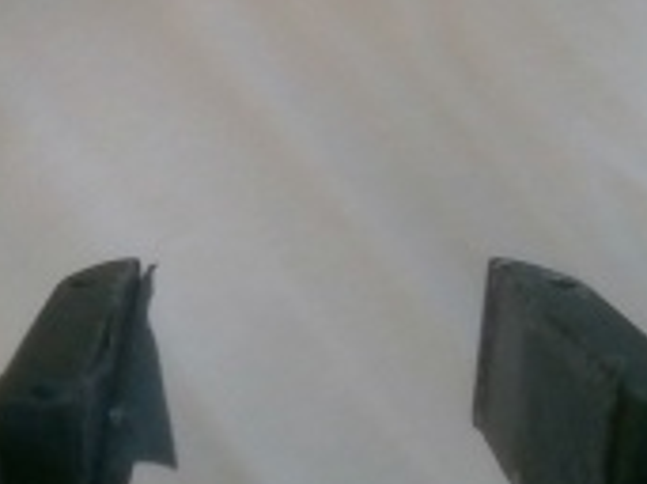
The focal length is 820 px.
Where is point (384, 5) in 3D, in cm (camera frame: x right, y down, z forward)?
(1.5, -6.3, 22.4)

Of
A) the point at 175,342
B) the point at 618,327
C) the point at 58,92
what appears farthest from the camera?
the point at 58,92

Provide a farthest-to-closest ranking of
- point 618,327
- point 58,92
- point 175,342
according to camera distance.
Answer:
point 58,92
point 175,342
point 618,327

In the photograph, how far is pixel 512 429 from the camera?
0.096 m

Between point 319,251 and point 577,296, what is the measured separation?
0.096 meters

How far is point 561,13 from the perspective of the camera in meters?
0.233

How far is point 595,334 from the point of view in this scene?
85 mm

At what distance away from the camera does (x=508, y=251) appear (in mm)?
195

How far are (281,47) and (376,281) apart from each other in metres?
0.068

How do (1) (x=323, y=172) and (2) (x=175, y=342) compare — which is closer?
(2) (x=175, y=342)

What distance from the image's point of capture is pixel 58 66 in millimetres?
198

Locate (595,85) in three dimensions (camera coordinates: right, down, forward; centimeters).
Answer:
(7.0, -4.1, 22.3)

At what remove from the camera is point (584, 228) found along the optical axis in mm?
202

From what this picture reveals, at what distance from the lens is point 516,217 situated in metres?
0.200

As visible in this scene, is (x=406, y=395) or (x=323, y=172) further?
(x=323, y=172)

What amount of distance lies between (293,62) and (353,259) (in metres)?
0.056

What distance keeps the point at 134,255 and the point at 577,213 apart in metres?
0.105

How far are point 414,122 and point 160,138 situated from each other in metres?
0.063

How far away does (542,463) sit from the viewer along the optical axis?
0.089 metres

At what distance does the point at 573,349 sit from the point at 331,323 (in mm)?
98

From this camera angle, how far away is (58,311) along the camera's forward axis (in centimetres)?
8.8

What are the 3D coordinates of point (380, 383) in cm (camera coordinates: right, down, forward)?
(1.1, 3.0, 17.5)

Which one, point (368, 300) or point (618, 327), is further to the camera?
point (368, 300)
